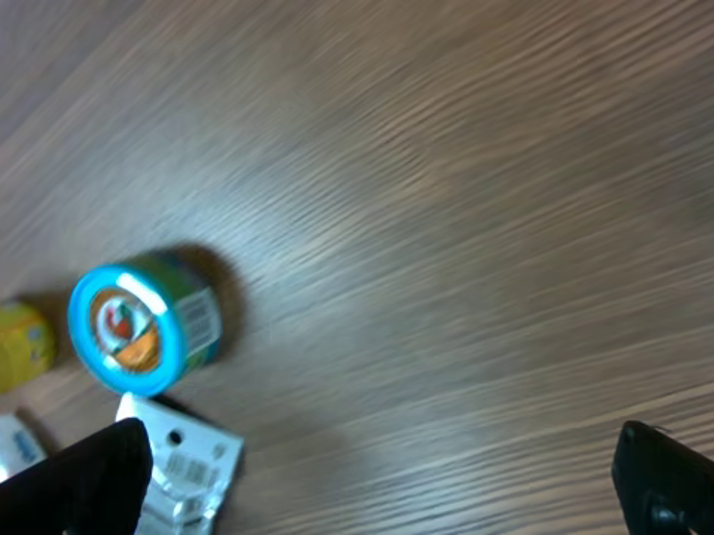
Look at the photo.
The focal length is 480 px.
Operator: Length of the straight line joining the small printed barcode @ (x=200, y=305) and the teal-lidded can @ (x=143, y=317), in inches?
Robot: 1.1 inches
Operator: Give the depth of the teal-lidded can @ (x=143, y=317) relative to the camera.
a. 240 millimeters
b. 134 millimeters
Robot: a. 240 millimeters
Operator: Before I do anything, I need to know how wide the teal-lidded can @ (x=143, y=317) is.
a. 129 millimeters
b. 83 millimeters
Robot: b. 83 millimeters
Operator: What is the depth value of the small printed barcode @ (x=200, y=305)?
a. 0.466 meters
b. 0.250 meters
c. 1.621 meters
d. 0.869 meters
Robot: b. 0.250 meters
